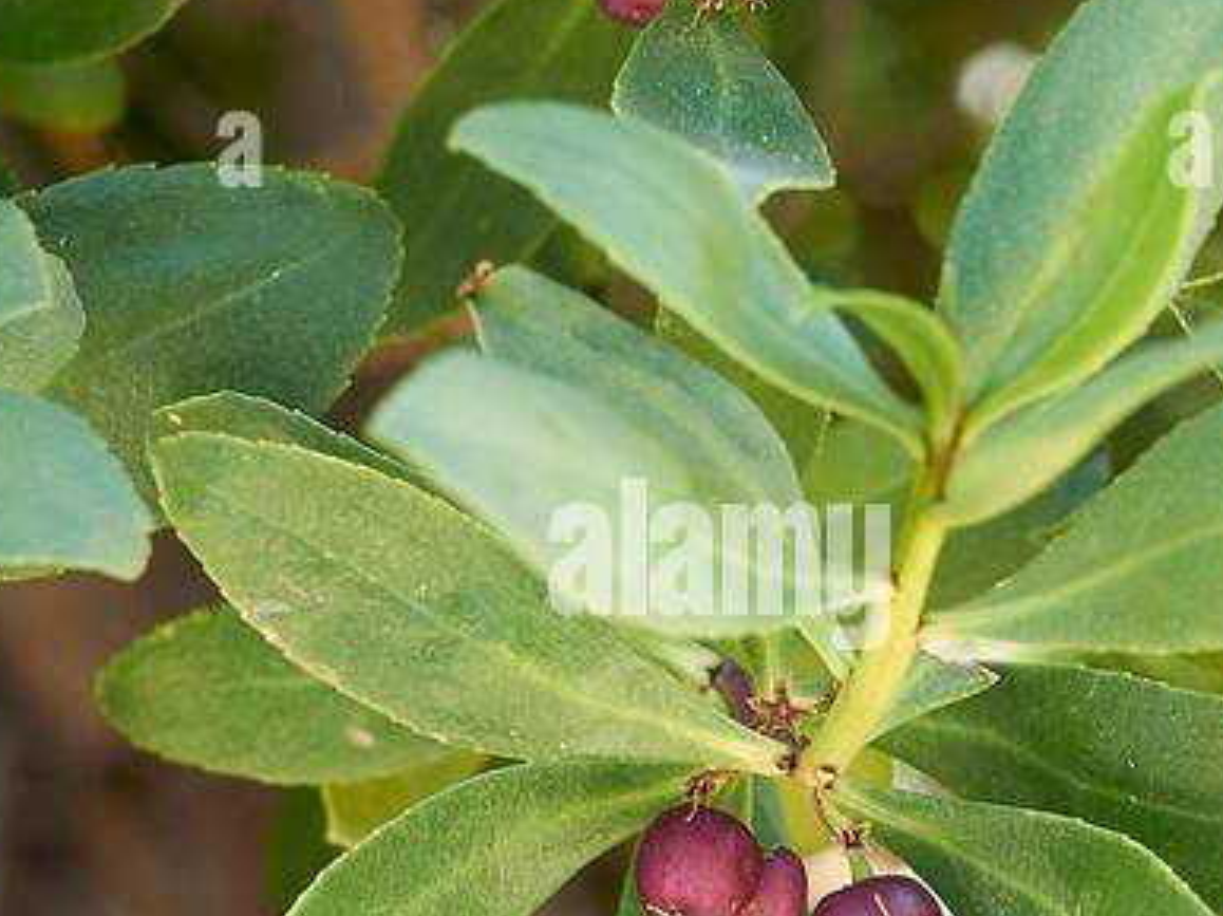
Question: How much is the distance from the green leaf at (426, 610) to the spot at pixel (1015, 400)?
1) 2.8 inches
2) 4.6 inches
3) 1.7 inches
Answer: 3)

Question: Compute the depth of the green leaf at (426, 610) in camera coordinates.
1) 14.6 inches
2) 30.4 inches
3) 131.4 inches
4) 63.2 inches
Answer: 1)

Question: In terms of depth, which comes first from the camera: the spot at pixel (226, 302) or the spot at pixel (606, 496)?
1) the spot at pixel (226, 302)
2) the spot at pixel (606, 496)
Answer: 2)

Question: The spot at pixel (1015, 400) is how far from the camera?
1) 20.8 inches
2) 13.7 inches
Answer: 2)

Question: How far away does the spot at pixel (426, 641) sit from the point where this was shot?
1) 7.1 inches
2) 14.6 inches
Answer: 2)

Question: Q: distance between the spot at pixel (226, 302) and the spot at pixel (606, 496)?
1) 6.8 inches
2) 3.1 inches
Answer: 2)

